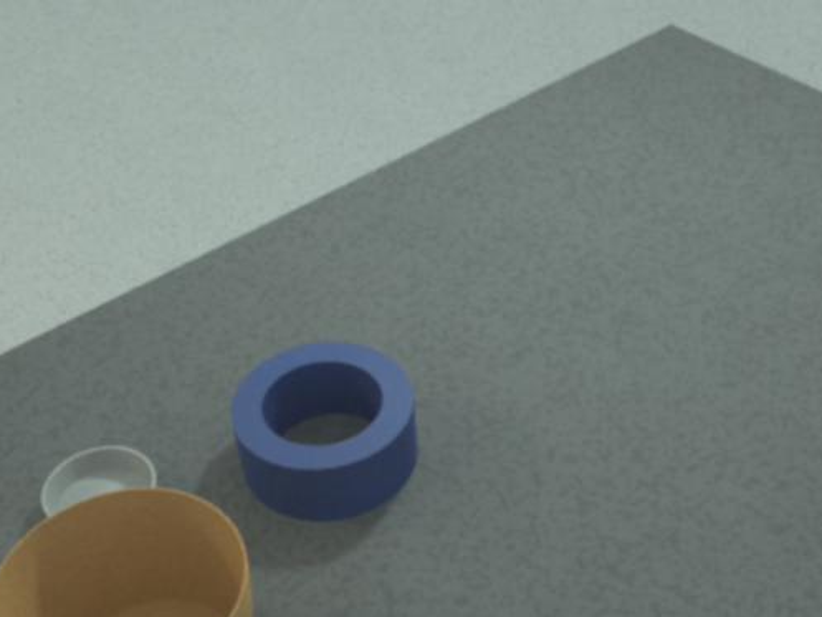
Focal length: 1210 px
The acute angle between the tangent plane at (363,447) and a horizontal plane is 1°.
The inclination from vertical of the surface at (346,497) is 0°.
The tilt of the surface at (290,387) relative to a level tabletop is 90°.
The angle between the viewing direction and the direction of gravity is 50°.
